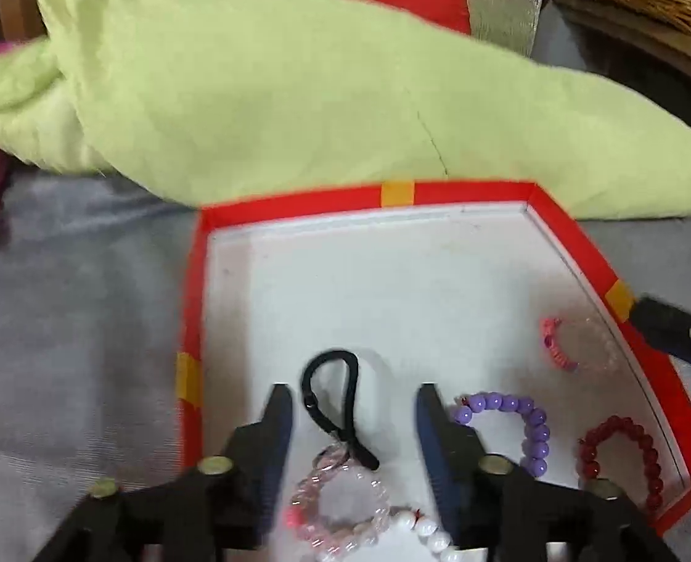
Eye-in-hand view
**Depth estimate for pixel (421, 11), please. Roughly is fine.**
590 millimeters

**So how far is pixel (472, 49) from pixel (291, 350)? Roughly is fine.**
281 millimeters

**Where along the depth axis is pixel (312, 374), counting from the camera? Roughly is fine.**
187 millimeters

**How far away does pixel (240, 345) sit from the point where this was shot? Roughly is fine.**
204 millimeters

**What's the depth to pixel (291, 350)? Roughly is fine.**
202 millimeters

